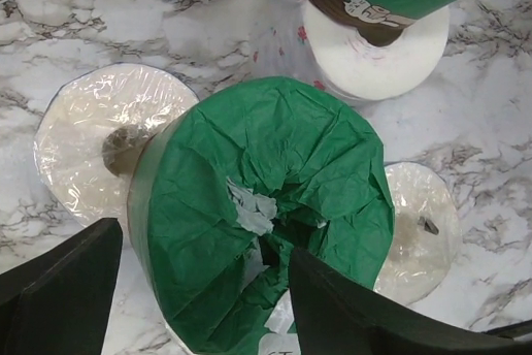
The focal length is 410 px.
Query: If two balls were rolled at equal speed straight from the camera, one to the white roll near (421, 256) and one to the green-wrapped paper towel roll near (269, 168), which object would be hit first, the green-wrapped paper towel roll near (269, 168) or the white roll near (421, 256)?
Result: the green-wrapped paper towel roll
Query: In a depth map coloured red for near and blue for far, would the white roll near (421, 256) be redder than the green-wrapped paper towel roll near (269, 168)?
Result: no
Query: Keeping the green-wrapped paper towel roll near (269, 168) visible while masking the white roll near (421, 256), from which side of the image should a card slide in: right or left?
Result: right
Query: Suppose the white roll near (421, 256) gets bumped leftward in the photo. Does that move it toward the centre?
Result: yes
